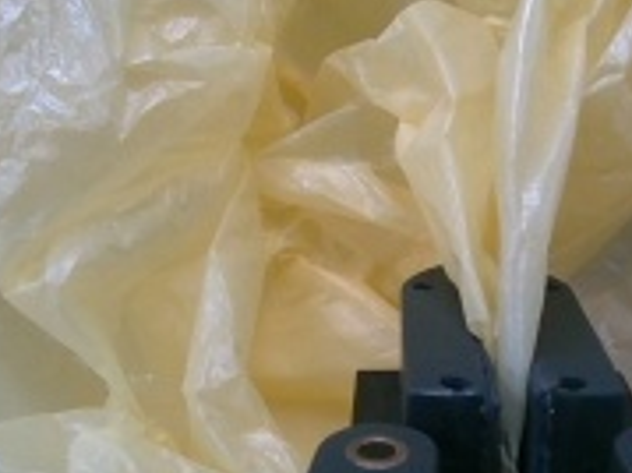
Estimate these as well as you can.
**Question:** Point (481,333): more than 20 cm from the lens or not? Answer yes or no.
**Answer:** No

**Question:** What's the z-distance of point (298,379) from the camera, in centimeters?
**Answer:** Around 16.4 cm.

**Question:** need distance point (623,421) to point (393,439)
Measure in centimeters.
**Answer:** Approximately 2.5 cm.

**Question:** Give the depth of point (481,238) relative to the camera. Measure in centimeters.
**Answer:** I'd estimate 10.3 cm.

